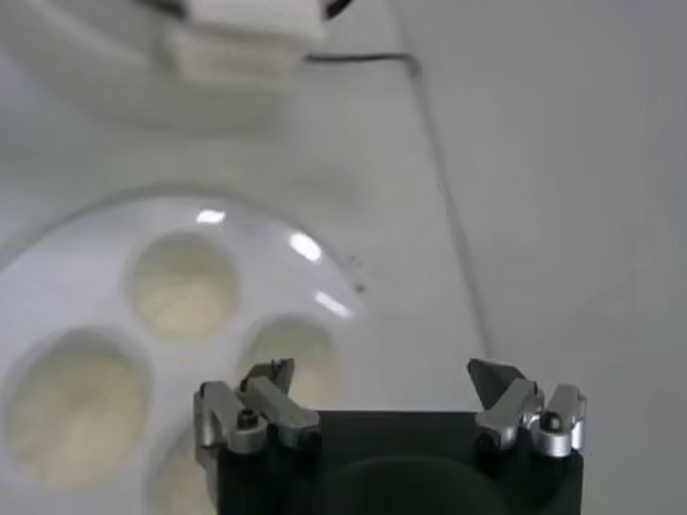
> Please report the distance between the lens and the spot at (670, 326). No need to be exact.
0.35 meters
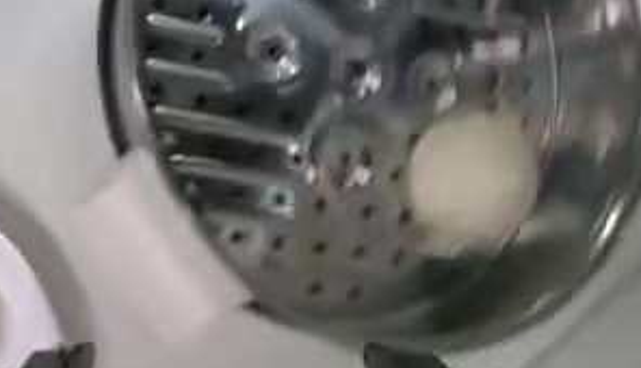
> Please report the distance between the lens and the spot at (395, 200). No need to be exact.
0.42 meters
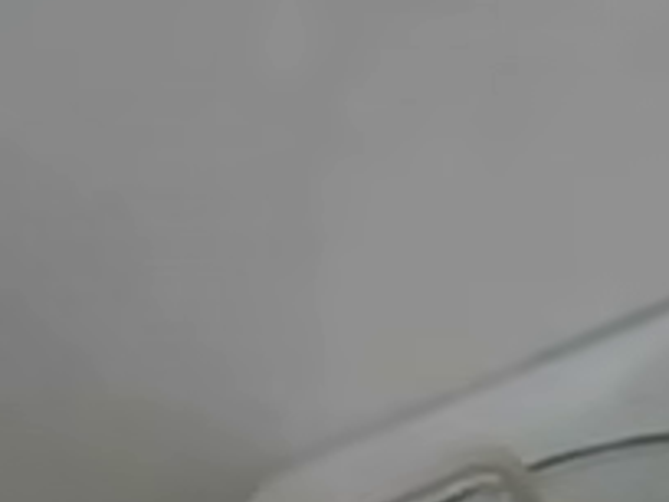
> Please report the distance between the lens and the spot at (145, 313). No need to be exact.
0.75 meters
